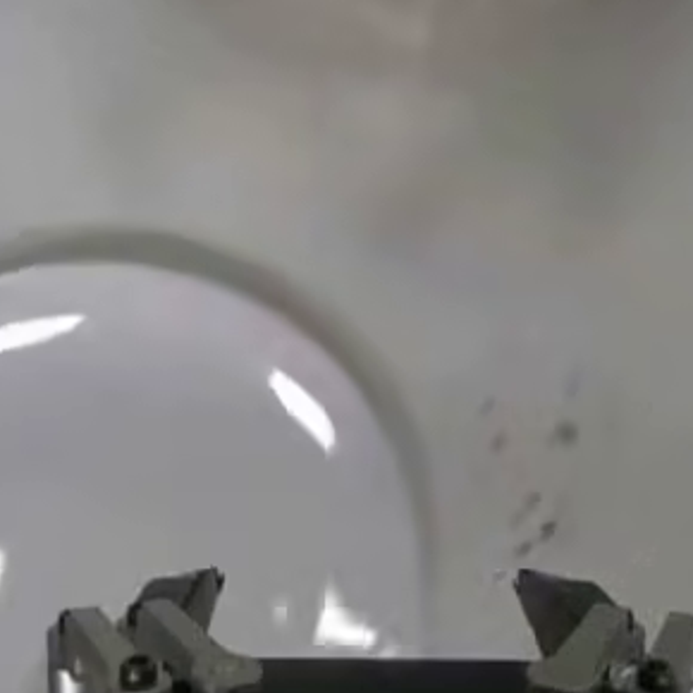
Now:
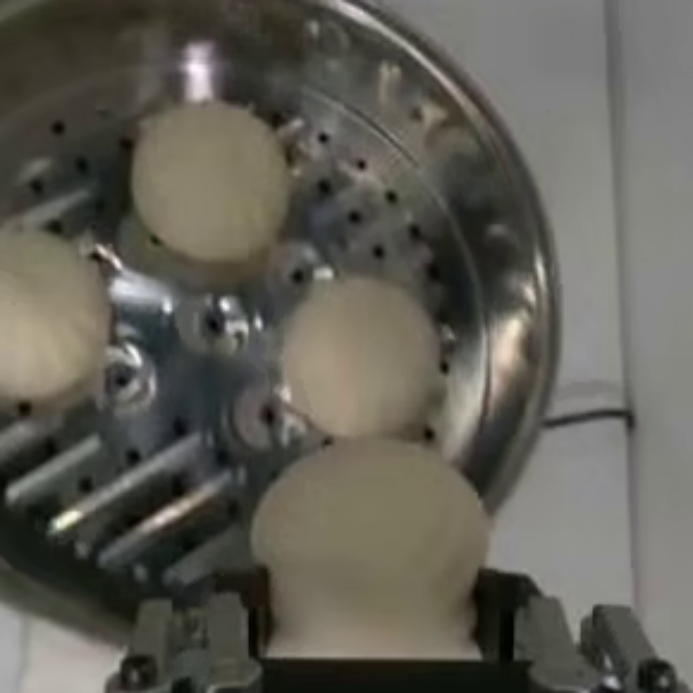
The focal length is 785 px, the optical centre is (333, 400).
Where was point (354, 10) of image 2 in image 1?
out of view
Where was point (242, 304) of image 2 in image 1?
out of view
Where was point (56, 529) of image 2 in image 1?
out of view
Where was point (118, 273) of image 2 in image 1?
out of view
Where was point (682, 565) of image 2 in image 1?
out of view
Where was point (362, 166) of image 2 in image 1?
out of view
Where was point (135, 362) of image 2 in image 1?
out of view
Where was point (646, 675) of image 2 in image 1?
on the gripper
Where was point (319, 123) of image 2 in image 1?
out of view
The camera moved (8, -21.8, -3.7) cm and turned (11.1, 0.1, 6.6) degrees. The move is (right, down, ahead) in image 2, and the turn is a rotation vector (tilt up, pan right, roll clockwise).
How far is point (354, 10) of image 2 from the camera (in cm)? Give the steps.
In image 1: out of view, so can't triangulate
Depth ≈ 35.3 cm
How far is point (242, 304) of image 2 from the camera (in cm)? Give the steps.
In image 1: out of view, so can't triangulate
Depth ≈ 38.5 cm
